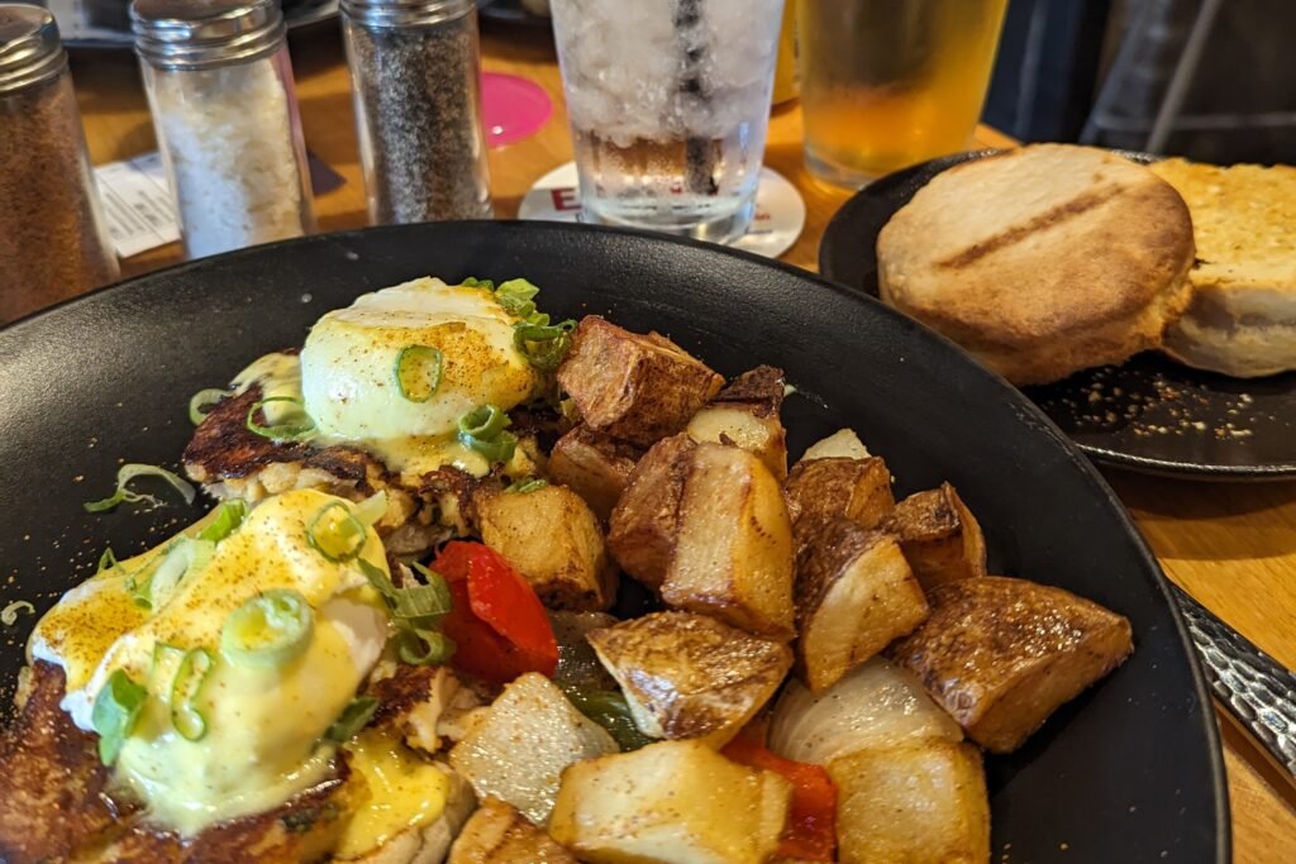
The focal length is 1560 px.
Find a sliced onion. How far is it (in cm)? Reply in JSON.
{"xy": [857, 715], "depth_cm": 31.0}
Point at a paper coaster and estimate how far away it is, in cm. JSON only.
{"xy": [756, 239], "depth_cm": 50.1}
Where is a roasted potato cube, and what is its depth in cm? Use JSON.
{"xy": [1010, 654], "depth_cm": 29.7}
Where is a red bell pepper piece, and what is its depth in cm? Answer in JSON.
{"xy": [494, 615], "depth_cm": 32.0}
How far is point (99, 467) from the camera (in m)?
0.374
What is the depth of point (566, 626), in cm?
33.9
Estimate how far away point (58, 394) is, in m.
0.383
